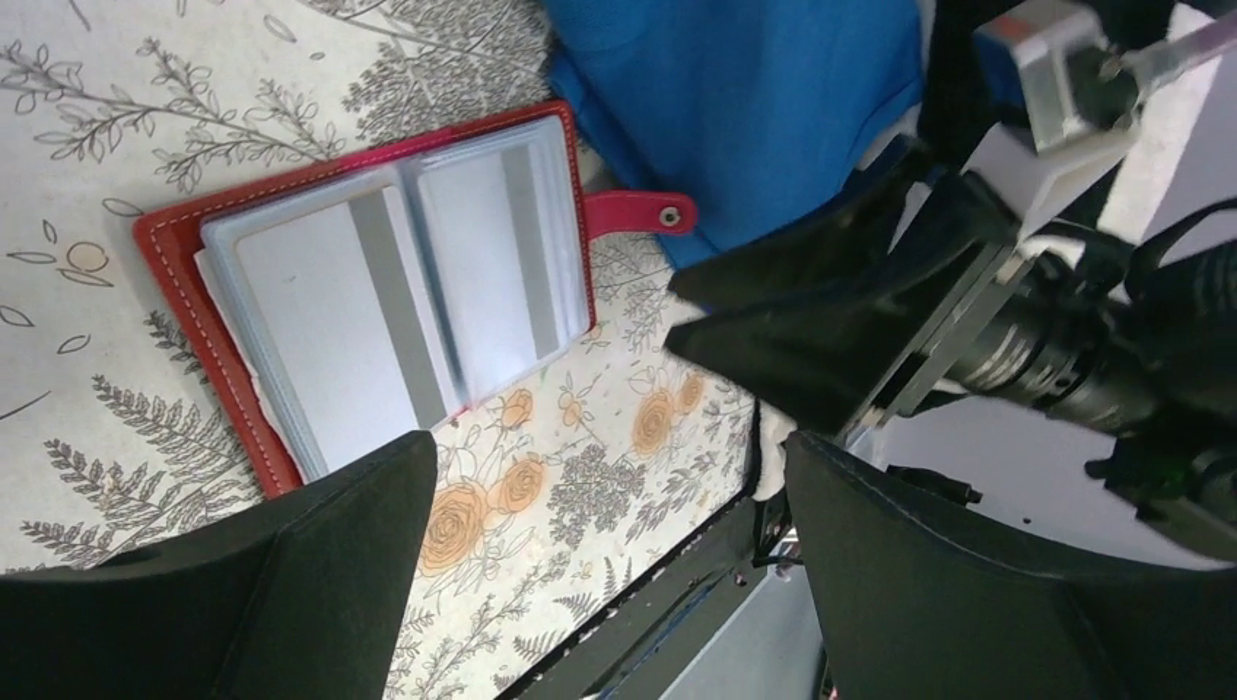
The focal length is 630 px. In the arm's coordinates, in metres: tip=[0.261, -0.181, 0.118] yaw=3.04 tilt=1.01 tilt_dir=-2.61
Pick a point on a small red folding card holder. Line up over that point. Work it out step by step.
Small red folding card holder: at (658, 212)
Going straight down, the gripper lands at: (384, 352)
Gap right in the image ~ 0.139 m
Gap up in the image ~ 0.032 m
Image right, in the arm's axes = (cos(yaw), sin(yaw)) = (cos(3.04), sin(3.04)) = (-0.995, 0.101)
Image up, in the arm's axes = (-sin(yaw), cos(yaw)) = (-0.101, -0.995)
Move = gap right * image right + gap up * image up = 0.139 * (-0.995, 0.101) + 0.032 * (-0.101, -0.995) = (-0.142, -0.018) m
New position = tip + move = (0.261, -0.181) + (-0.142, -0.018) = (0.119, -0.199) m
Length of the move = sqrt((-0.142)**2 + (-0.018)**2) = 0.143 m
Lined up to begin with (within 0.02 m)? 0.143 >= 0.02, so no
